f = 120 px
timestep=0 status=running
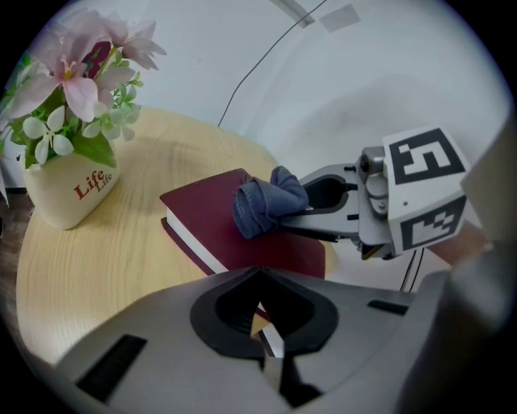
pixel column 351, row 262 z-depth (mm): 300
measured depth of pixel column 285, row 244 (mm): 158
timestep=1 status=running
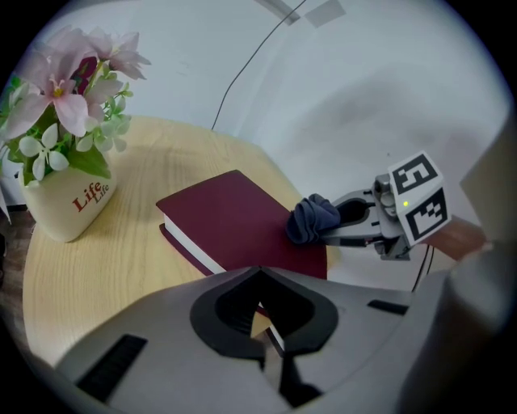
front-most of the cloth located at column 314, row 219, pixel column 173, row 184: cloth located at column 314, row 219
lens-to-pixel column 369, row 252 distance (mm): 267
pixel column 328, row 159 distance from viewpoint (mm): 354
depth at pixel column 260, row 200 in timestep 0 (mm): 109
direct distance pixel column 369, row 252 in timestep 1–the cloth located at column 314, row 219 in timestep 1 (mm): 294
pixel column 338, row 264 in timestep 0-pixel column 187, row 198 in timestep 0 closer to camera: pixel column 187, row 198 in timestep 0
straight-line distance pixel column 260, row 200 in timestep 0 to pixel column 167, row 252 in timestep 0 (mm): 117
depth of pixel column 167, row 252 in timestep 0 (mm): 112
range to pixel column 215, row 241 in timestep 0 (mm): 107
